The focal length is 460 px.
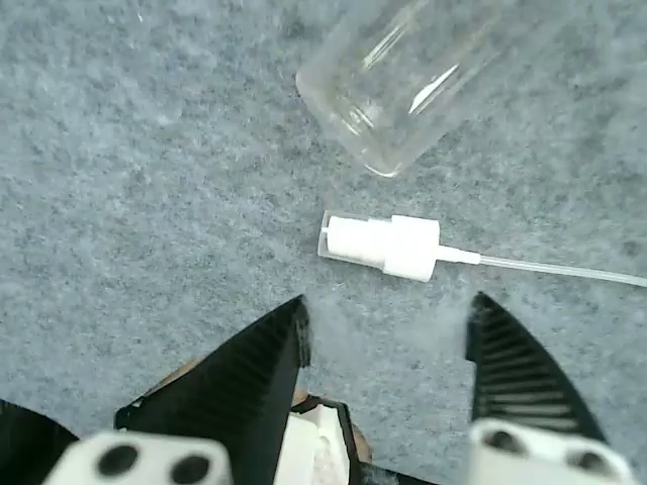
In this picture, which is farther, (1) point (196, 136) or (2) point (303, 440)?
(2) point (303, 440)

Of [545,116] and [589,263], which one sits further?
[589,263]

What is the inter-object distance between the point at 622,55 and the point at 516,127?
3.6 centimetres

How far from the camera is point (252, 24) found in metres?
0.142

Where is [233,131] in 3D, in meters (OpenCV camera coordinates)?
(-0.032, -0.039, 0.160)

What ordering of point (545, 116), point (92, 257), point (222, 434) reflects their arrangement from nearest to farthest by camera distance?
point (222, 434)
point (545, 116)
point (92, 257)

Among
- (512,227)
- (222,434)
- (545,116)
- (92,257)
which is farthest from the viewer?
(92,257)

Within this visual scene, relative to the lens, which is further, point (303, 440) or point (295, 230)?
point (303, 440)

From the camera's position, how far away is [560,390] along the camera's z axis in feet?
0.295

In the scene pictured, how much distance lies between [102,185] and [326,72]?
0.096 m

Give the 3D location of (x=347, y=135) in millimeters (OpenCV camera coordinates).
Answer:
(8, -37, 157)

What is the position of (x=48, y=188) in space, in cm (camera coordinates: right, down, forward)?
(-10.7, -2.1, 17.9)

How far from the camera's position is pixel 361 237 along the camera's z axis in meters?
0.162

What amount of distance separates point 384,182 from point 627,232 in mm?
91

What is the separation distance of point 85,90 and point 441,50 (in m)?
0.119

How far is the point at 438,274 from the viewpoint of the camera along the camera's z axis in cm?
18.3

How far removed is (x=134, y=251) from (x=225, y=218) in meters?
0.043

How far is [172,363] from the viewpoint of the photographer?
22.4cm

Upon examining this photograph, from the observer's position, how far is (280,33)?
14.3 centimetres

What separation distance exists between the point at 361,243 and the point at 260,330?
58 mm

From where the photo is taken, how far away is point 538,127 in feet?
0.496

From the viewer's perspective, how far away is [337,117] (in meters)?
0.155

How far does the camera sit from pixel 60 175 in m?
0.175
